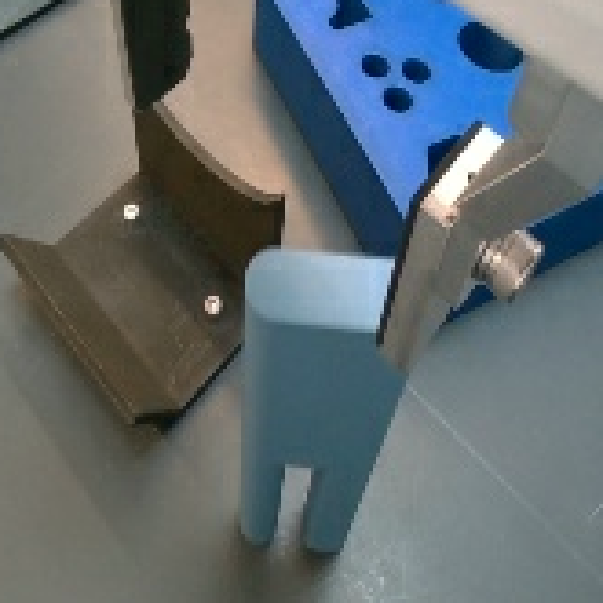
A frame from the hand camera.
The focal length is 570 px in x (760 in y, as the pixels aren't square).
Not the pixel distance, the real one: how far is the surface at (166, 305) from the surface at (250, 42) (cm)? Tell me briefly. Estimated: 20.5 cm.
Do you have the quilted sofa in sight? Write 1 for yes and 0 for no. 0
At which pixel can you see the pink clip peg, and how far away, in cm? I can't answer that: there isn't a pink clip peg in the photo.
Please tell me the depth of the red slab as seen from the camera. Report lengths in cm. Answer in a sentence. I can't tell, because I don't see any red slab.
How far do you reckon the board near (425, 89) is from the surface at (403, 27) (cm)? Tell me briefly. Around 4.8 cm, point to point.
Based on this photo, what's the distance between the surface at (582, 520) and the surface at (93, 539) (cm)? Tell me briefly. About 24.9 cm.
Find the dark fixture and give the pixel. (155, 272)
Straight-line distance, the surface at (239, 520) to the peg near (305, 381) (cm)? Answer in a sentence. I'd say 12.5 cm.
